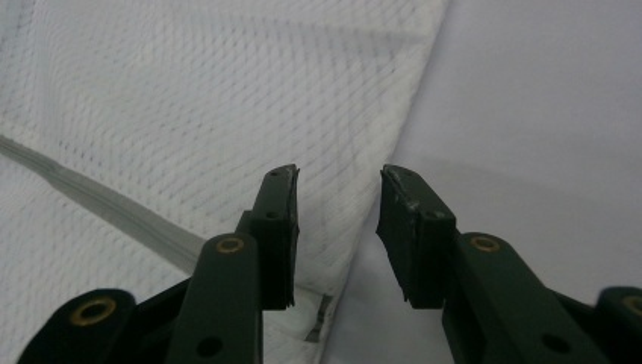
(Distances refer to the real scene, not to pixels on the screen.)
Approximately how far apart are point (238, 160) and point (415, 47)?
0.091 m

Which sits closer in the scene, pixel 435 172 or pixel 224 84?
pixel 435 172

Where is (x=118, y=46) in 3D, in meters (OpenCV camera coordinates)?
(-0.124, -0.083, 0.201)

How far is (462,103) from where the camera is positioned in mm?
122

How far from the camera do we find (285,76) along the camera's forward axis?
0.154 m

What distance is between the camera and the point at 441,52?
0.428ft

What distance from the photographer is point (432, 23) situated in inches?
5.30

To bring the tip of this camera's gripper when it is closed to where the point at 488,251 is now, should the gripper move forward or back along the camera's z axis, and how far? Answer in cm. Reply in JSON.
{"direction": "back", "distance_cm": 4.4}

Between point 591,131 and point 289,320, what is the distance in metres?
0.116

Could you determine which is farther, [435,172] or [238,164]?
[238,164]

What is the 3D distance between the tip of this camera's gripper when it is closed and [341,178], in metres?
0.008

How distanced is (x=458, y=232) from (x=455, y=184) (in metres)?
0.046

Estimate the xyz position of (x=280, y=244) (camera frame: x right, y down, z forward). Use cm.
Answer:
(-0.9, 1.5, 7.6)

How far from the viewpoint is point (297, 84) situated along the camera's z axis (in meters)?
0.150

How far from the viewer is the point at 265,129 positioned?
0.150 m

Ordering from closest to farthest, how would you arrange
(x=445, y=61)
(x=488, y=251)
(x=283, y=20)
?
(x=488, y=251) < (x=445, y=61) < (x=283, y=20)

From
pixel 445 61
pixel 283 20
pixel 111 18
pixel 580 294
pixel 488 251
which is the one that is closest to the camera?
pixel 488 251

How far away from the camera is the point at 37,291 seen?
0.568ft

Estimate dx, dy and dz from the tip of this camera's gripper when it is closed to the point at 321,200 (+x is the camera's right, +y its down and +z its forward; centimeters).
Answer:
(-0.8, 0.0, 0.4)

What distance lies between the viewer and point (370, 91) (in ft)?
0.450

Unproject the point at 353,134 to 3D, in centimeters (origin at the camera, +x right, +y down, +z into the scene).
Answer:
(1.4, -1.9, 13.5)

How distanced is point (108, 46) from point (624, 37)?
0.840 feet

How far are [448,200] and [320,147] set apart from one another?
54mm

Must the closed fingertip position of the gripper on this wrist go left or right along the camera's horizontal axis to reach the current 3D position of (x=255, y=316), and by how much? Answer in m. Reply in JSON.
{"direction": "left", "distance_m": 0.019}

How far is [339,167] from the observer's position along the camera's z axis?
12.0cm

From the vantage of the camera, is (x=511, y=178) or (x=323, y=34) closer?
(x=511, y=178)

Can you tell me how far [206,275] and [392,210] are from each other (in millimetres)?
49
